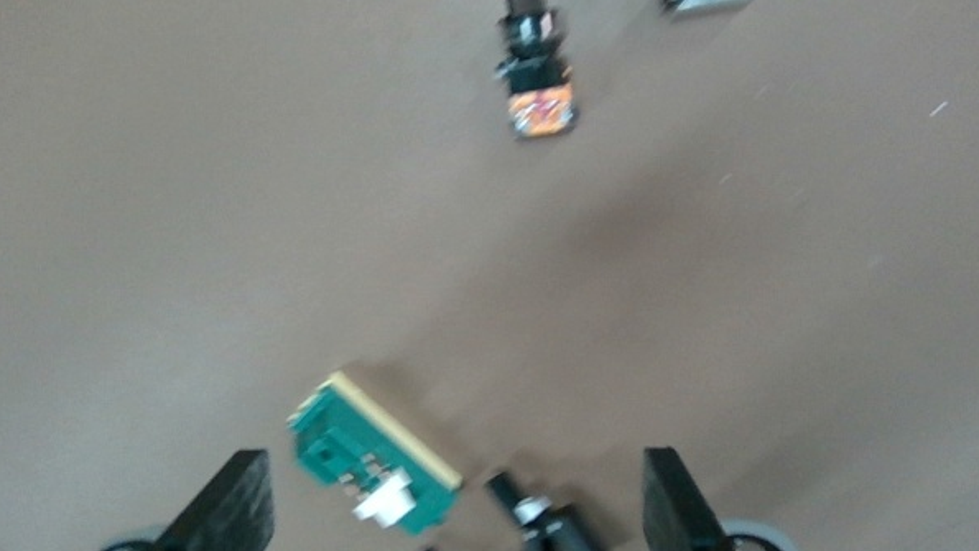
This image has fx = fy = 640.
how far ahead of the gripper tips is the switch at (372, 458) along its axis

About 9.5 in.

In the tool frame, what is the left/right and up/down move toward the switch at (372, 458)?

You'd move 2.7 in left and 4.4 in down.

